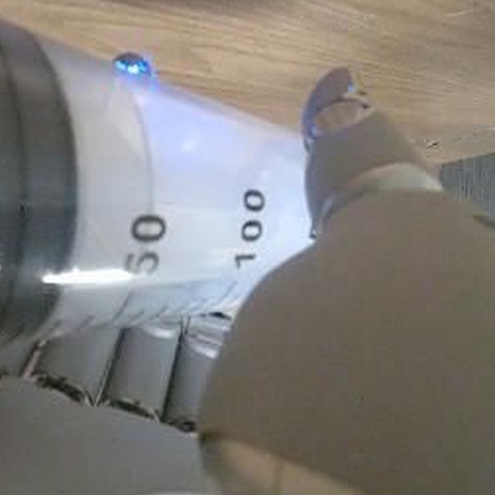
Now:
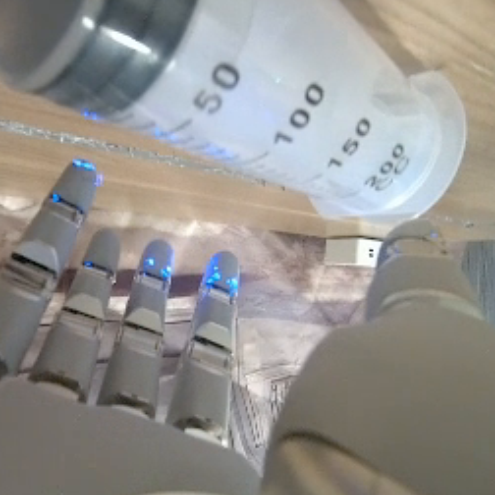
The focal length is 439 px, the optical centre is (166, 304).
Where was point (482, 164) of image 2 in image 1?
[420, 65]
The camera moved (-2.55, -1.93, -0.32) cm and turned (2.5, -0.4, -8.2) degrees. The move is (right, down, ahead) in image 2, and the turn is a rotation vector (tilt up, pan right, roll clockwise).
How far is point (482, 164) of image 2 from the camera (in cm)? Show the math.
Same point in image 1: (420, 65)
Lens distortion: small, but non-square pixels can throw off triangulation
Depth by eye ≈ 29.3 cm
